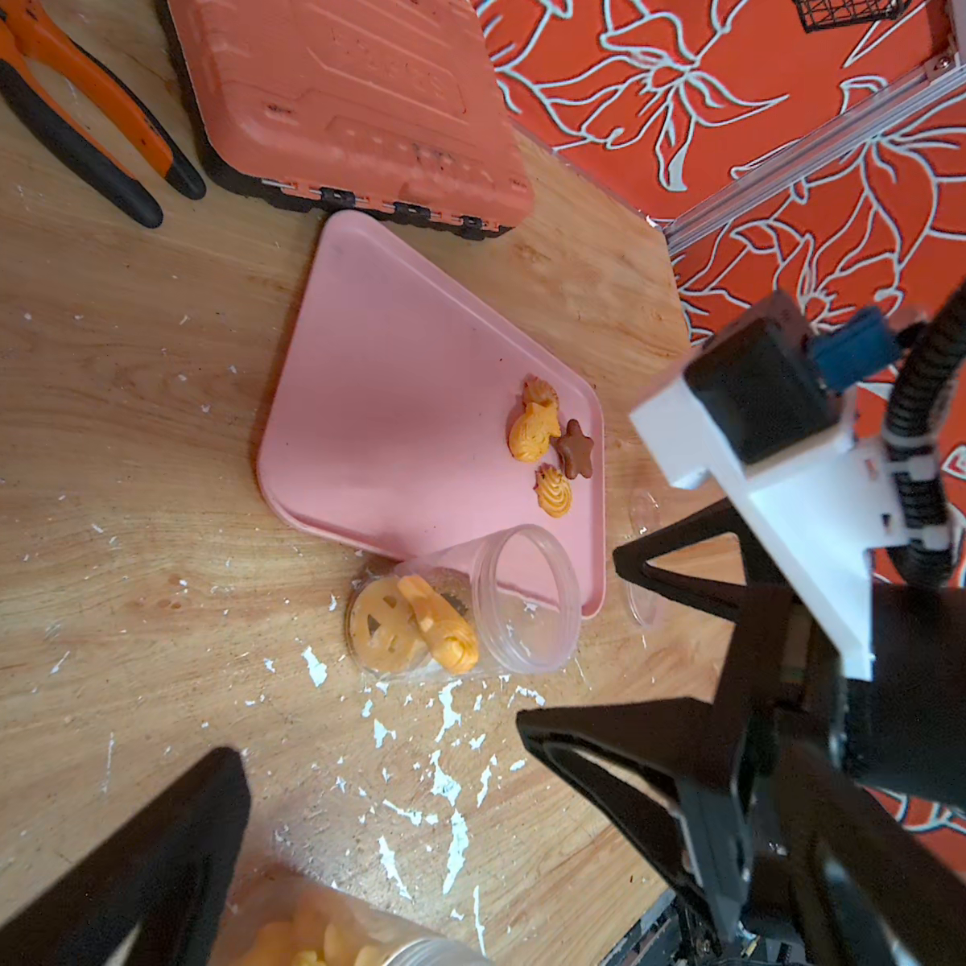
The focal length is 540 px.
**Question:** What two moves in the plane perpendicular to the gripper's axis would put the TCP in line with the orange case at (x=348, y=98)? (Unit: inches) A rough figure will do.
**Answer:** Left: 4 inches / up: 5 inches.

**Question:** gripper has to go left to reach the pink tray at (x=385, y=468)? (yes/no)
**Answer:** Yes.

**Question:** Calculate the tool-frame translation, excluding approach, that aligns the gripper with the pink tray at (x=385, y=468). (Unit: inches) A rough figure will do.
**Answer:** Left: 3 inches / down: 3 inches.

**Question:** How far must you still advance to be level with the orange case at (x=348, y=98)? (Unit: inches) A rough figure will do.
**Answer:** 13 inches.

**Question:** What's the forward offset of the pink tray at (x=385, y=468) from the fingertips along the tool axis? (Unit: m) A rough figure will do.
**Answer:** 0.26 meters.

